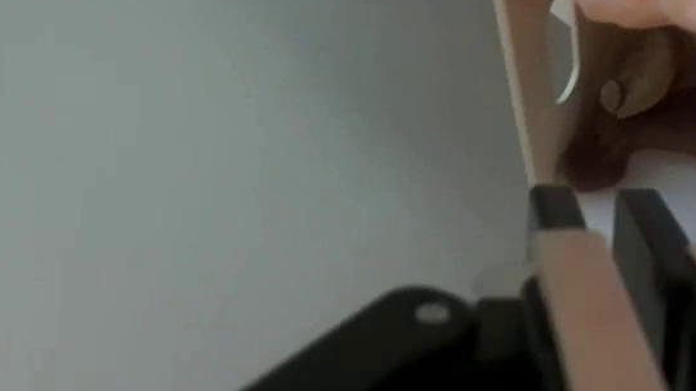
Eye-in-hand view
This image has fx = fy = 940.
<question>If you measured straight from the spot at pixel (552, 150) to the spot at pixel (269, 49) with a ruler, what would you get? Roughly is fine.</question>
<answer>375 mm.</answer>
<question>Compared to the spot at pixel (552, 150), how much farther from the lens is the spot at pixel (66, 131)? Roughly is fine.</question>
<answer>184 mm.</answer>
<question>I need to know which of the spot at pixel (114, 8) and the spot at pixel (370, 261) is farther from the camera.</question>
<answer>The spot at pixel (370, 261).</answer>
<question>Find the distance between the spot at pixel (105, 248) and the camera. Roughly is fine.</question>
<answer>770 mm.</answer>
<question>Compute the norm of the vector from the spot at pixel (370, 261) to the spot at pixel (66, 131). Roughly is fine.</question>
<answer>309 mm.</answer>
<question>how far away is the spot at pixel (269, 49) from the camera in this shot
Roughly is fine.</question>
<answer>875 mm.</answer>
